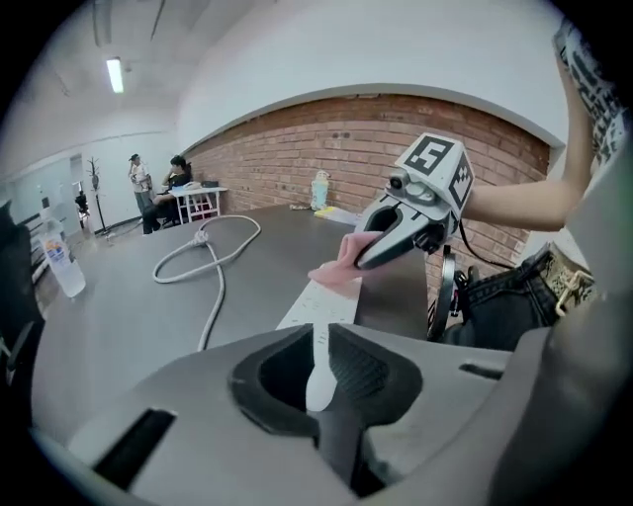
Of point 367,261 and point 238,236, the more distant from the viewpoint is point 238,236.
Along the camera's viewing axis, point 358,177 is 78.7 cm out.
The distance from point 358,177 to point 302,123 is 57.3 cm.
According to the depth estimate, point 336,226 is 62.7 cm from the camera.
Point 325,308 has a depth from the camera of 19.9 cm.
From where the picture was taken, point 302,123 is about 84.0 cm away.
